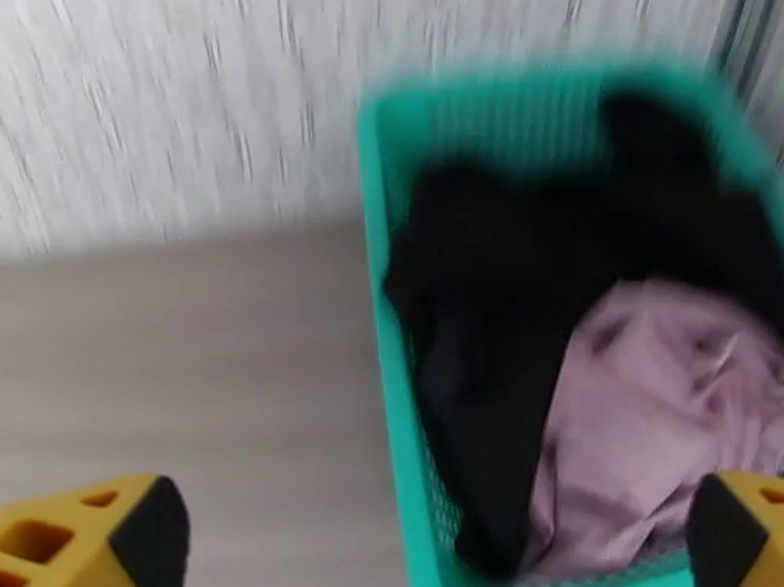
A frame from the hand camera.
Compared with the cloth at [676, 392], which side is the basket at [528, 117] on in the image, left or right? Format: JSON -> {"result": "left"}
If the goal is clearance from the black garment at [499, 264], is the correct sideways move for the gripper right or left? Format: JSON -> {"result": "left"}
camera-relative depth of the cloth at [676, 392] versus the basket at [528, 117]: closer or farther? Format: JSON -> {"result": "closer"}
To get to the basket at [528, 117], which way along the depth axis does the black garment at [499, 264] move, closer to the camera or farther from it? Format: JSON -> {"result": "farther"}
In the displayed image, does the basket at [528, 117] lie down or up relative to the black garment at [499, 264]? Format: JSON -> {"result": "up"}
